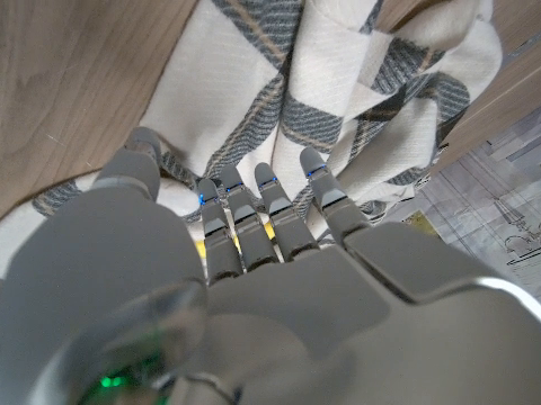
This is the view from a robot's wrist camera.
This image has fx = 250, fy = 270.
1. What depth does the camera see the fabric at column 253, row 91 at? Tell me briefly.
Roughly 8.6 in.
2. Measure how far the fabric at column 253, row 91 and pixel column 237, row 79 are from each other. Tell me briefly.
Close to 0.9 in.
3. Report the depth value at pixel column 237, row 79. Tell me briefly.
Estimated at 7.9 in.
